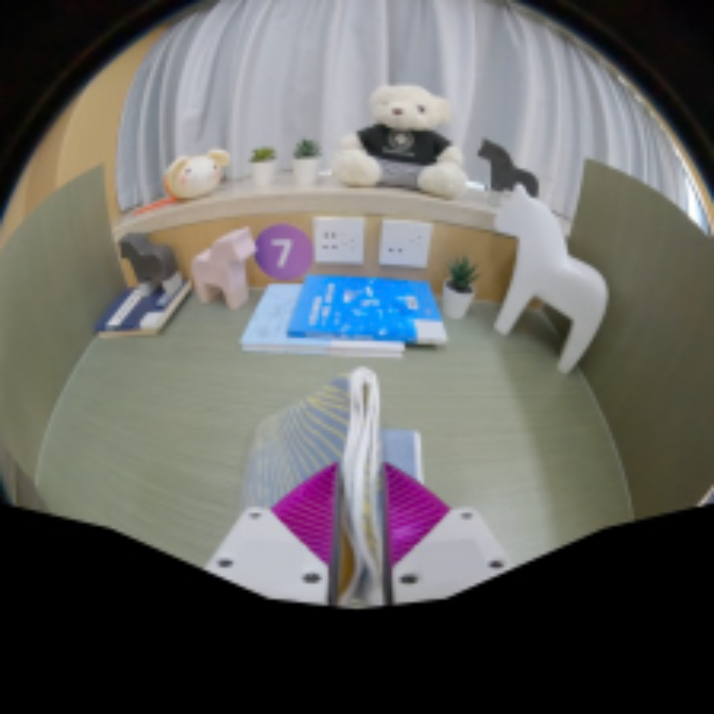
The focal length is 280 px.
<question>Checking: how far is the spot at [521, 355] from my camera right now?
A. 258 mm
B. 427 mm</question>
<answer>B</answer>
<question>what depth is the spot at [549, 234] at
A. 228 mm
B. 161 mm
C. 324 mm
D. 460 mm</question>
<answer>C</answer>
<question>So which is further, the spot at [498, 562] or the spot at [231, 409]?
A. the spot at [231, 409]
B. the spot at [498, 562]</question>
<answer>A</answer>
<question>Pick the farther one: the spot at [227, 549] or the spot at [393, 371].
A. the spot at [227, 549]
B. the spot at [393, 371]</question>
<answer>B</answer>
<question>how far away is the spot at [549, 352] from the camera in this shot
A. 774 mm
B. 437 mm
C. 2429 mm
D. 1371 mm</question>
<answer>B</answer>
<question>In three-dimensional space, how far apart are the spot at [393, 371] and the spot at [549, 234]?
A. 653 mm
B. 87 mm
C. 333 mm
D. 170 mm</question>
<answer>C</answer>
